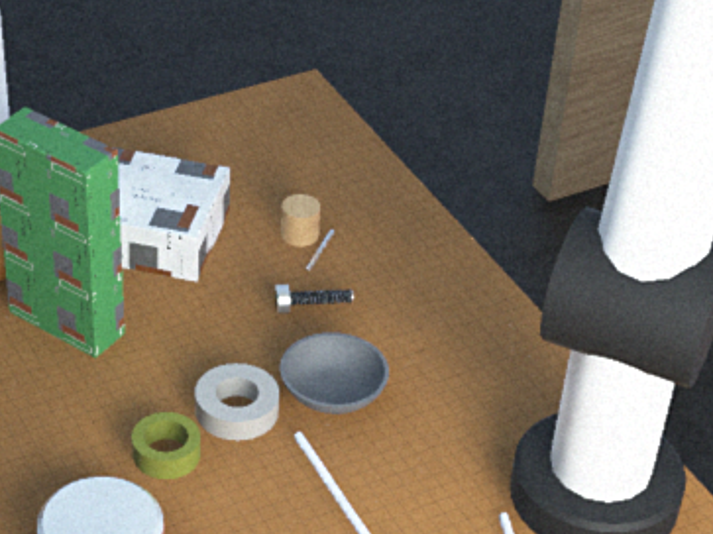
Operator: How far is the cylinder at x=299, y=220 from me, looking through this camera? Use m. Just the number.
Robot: 1.43
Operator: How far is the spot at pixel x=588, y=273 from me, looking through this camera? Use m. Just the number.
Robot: 1.10
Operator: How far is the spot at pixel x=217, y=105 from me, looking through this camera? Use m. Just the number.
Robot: 1.60
